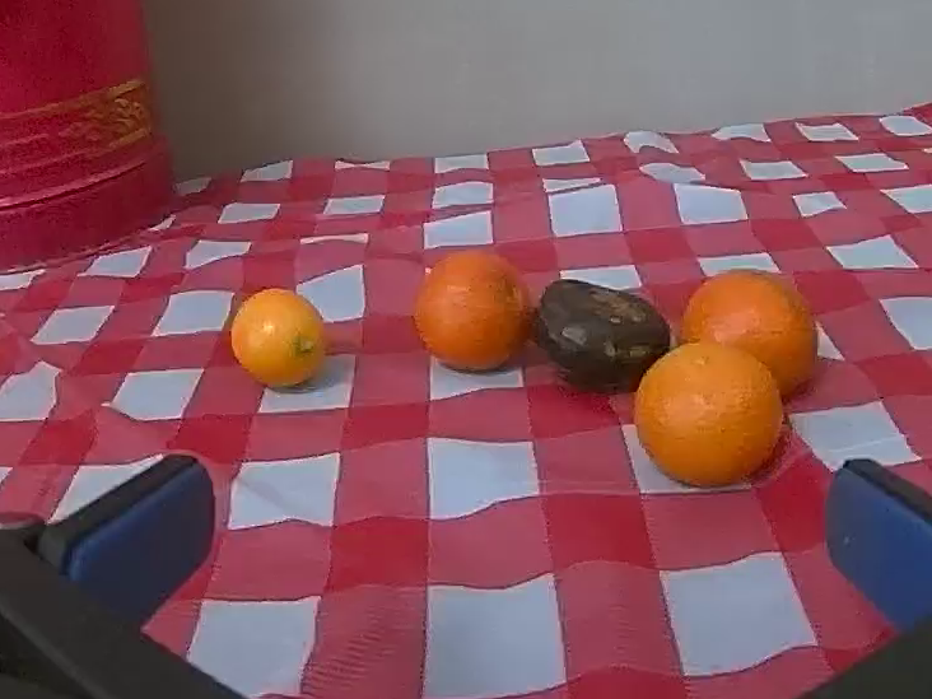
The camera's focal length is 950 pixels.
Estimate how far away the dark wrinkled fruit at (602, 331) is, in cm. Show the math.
True span ≈ 3.4 cm
Edges: (587, 389), (613, 289)
Span in the image = √((613 − 587)² + (389 − 289)²) = 103 px
Distance = focal length × true span / span in the image = 950 × 3.4 / 103 = 31.4 cm
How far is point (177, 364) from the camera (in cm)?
33.2
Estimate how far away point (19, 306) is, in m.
0.387
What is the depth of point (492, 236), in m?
0.416
